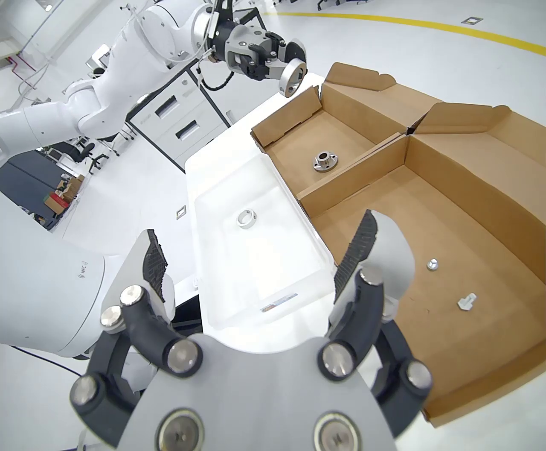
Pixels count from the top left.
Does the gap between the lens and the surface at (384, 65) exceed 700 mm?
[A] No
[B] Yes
B

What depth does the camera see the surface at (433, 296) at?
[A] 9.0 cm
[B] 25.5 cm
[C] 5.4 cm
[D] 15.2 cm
B

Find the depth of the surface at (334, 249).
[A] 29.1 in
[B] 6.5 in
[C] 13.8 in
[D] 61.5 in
C

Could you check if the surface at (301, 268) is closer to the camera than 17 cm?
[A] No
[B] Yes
A

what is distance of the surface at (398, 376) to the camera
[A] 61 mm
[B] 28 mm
A

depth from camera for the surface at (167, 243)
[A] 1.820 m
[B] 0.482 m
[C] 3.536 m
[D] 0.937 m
A

